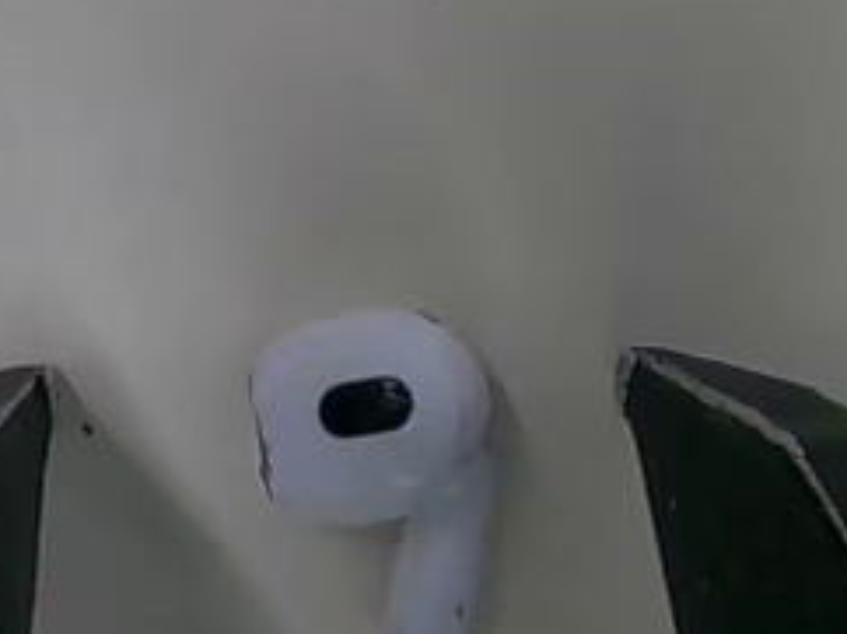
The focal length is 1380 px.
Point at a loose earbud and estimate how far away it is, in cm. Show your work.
Location: (365, 422)
Opposite edges: (297, 512), (490, 503)
Size in pixels = √((490 - 297)² + (512 - 503)²) = 193 px
True size ≈ 1.4 cm
Depth = focal length × true size / size in pixels = 1380 × 1.4 / 193 = 10.0 cm
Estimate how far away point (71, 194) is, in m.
0.102
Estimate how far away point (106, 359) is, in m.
0.104
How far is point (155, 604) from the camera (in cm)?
10.5
